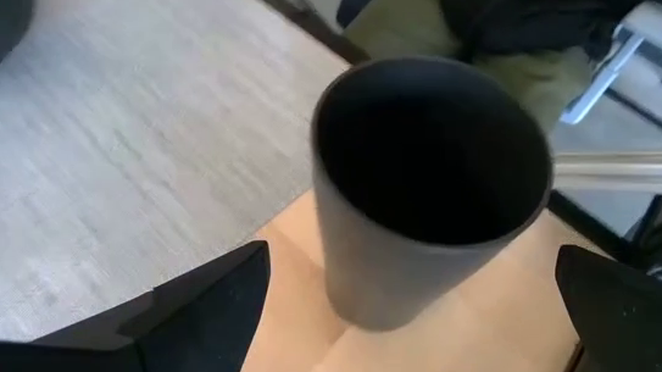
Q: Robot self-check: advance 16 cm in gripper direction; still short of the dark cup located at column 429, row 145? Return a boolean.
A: false
